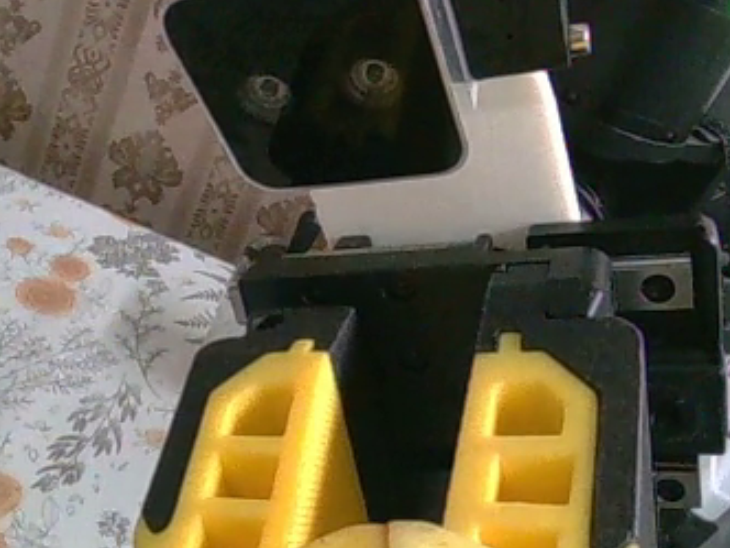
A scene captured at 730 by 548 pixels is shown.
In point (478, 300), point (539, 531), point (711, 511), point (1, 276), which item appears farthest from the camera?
point (1, 276)

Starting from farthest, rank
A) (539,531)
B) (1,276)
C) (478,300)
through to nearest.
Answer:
1. (1,276)
2. (478,300)
3. (539,531)

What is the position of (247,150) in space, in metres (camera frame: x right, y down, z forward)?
(-0.021, -0.022, 0.152)

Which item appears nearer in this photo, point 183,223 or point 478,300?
point 478,300

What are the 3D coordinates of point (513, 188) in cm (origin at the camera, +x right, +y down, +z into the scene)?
(2.9, -1.7, 16.5)

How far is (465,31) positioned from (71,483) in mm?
423

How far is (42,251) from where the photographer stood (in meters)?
0.636

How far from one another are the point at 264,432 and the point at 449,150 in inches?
2.22

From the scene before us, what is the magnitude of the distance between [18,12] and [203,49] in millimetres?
646

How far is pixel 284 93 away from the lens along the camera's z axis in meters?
0.140

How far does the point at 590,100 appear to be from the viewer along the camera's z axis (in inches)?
8.13

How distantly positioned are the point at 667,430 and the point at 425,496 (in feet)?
0.161

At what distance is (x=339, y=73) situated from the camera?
0.135m

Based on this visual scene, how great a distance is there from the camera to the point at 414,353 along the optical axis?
6.47 inches

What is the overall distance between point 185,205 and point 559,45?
0.663m

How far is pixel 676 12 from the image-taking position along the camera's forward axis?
0.193 meters

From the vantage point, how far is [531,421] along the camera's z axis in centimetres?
13.0

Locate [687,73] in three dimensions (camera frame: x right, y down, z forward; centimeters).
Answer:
(7.7, -4.8, 20.1)

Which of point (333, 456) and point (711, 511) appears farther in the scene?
point (711, 511)

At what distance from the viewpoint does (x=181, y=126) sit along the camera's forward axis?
0.733 meters

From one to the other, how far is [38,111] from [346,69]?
0.676 metres

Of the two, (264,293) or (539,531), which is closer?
(539,531)

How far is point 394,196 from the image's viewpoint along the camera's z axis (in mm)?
171
